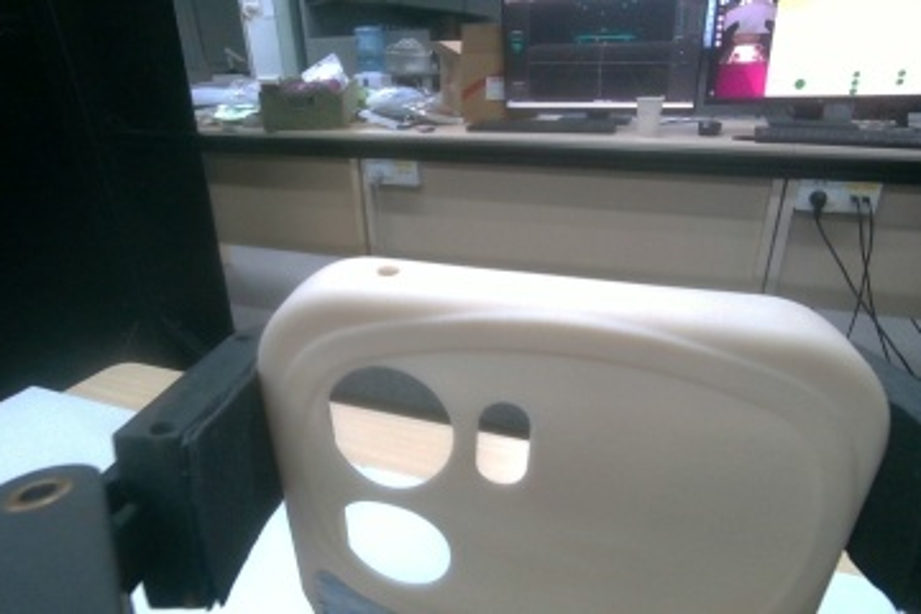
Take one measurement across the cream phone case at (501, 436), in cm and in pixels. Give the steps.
True size ≈ 8.0 cm
Edge pixels: (275, 436), (886, 436)
Size in pixels = 886 − 275 = 611 px
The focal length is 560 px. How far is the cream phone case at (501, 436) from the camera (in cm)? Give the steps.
Depth = focal length × true size / size in pixels = 560 × 8.0 / 611 = 7.3 cm
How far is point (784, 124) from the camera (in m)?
1.541
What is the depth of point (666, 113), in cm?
173.3
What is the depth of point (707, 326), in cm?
6.5
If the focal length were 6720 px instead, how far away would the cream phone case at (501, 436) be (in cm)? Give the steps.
Depth = focal length × true size / size in pixels = 6720 × 8.0 / 611 = 88.0 cm
